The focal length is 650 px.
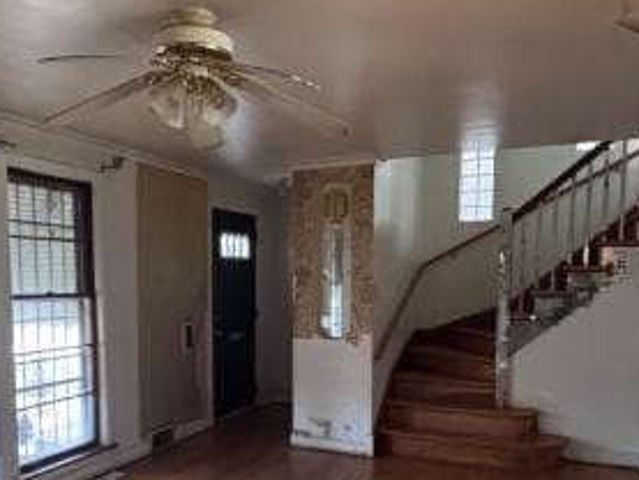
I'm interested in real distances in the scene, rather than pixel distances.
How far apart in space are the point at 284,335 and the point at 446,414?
2605 mm

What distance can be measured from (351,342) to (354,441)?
31.3 inches

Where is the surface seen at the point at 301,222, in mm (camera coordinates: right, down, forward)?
(-162, -114, 5323)

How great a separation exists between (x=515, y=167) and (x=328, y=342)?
3.05 metres

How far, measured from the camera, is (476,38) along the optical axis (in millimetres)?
2652

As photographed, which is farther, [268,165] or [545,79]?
[268,165]

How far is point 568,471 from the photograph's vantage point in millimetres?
4609

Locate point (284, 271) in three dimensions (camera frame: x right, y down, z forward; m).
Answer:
(-0.40, 0.38, 7.27)

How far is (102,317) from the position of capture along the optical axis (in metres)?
4.55

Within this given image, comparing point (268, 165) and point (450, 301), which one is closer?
point (268, 165)

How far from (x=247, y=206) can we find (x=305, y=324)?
1778 mm

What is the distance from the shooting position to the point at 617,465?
4769 mm

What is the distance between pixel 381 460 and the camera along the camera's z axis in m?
4.85

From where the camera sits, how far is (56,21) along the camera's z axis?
242cm

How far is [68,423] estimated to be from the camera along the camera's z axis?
14.2 feet

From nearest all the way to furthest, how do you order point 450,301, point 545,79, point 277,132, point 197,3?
point 197,3 → point 545,79 → point 277,132 → point 450,301

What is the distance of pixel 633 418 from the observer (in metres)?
4.76

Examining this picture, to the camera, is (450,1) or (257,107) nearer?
(450,1)

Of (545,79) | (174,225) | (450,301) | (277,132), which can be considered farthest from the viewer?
(450,301)

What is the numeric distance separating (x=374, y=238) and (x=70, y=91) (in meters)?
2.59

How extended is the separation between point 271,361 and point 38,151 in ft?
12.2

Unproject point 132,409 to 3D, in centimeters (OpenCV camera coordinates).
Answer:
(-145, 132, 478)

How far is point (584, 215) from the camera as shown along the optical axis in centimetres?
607
